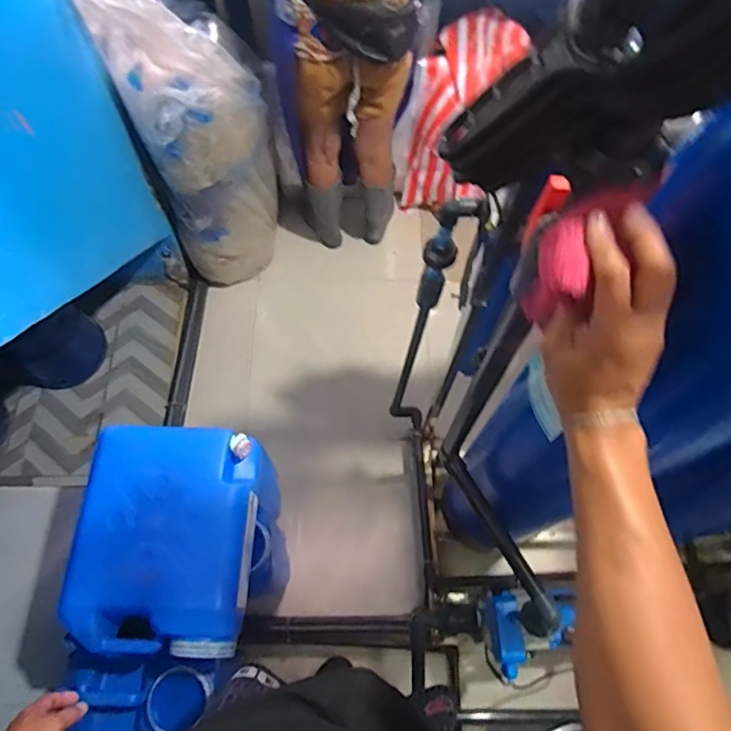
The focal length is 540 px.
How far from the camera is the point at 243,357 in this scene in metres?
1.833

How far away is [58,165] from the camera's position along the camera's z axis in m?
1.067

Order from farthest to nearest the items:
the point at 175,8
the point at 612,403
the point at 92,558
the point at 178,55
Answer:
the point at 175,8
the point at 178,55
the point at 92,558
the point at 612,403

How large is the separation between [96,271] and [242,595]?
0.752 m

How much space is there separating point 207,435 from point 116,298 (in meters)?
0.960

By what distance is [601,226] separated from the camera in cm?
38.6

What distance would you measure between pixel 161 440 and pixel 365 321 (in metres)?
0.947

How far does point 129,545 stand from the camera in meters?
0.951

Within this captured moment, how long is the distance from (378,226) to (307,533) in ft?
3.350

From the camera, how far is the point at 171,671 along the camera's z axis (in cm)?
107.4

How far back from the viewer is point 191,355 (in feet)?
5.793

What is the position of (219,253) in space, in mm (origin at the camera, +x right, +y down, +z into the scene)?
(-456, -348, 1694)

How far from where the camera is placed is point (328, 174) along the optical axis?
163.7 cm

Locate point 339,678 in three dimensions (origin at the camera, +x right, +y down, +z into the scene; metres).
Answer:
(-0.029, 0.353, 0.614)

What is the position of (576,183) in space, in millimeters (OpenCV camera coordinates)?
(160, -138, 412)

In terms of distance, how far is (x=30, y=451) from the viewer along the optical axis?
162.6 cm

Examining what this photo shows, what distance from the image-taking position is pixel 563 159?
1.326 ft

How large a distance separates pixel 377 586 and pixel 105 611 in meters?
0.749

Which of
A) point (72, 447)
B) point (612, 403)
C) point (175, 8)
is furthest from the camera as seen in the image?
point (72, 447)

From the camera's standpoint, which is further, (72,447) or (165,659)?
(72,447)

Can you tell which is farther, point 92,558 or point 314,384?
point 314,384

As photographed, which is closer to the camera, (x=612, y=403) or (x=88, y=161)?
(x=612, y=403)

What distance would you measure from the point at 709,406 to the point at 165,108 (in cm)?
124.0
